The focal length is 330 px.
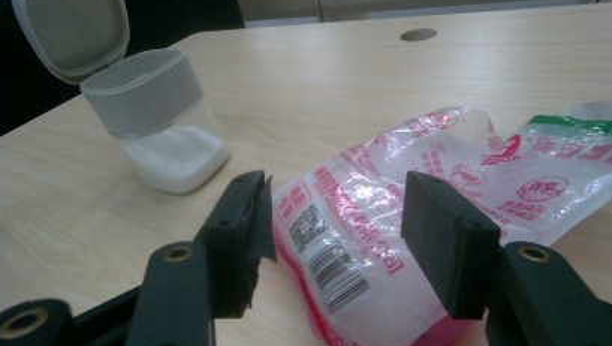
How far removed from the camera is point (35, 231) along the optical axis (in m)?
0.300

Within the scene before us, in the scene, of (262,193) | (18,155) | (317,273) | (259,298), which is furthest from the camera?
(18,155)

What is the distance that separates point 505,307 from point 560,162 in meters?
0.139

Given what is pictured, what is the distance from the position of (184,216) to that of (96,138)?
251mm

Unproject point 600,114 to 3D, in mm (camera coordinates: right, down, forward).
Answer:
(170, -34, 186)

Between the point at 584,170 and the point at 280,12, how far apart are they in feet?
6.589

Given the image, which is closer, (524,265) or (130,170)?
(524,265)

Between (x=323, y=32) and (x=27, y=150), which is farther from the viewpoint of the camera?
(x=323, y=32)

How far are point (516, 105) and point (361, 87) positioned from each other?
155 mm

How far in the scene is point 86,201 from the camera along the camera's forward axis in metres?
0.319

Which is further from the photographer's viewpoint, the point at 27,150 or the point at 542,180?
the point at 27,150

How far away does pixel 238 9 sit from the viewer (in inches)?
58.52

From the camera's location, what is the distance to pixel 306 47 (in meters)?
0.510

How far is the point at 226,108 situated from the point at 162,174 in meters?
0.152

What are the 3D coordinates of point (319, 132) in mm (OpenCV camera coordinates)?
(13, -39, 318)

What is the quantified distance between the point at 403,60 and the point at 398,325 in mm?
345

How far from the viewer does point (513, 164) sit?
183mm

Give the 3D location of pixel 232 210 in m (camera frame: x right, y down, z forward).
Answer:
(-0.017, 0.009, 0.076)

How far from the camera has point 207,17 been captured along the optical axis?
137.4 centimetres

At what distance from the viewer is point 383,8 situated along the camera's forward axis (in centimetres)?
166.6

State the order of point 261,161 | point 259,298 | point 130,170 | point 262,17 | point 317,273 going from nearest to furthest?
point 317,273 → point 259,298 → point 261,161 → point 130,170 → point 262,17

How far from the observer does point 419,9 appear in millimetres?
1651

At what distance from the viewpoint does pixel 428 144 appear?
196mm
